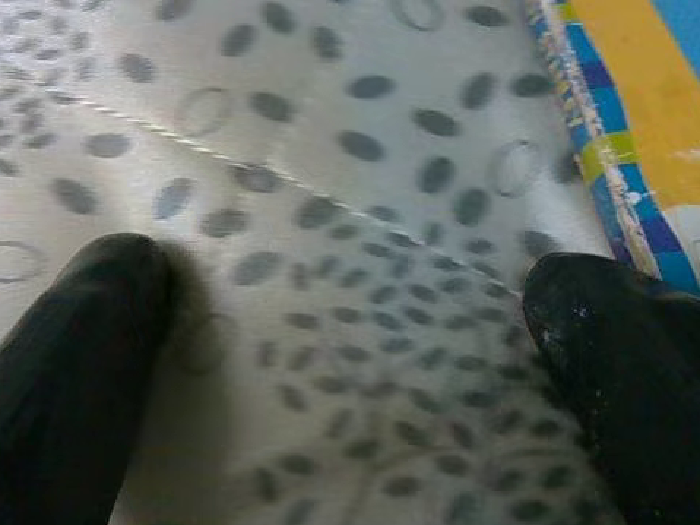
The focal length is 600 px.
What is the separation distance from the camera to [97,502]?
0.072 m

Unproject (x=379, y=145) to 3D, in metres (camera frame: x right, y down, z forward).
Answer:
(0.005, -0.021, 0.108)

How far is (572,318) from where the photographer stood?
0.086 metres

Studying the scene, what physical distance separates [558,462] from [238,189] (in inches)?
2.67

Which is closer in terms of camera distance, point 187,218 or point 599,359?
point 599,359

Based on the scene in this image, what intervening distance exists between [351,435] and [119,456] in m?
0.034

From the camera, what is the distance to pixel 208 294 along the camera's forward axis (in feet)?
0.331

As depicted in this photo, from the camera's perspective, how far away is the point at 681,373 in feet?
0.220

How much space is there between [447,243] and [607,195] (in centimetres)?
2.8

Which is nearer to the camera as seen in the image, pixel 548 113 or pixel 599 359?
pixel 599 359

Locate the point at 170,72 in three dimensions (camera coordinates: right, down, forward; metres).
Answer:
(-0.034, -0.036, 0.109)

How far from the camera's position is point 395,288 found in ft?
0.331

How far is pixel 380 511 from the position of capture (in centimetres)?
9.0

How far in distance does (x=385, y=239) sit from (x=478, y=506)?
44 mm

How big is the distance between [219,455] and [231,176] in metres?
0.047

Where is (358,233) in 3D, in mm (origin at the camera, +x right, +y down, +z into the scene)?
(1, -5, 103)

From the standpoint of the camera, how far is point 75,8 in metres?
0.115

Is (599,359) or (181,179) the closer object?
(599,359)

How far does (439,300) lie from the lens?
100 millimetres

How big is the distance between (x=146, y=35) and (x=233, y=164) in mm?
33

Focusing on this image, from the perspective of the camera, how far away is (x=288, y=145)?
107 millimetres
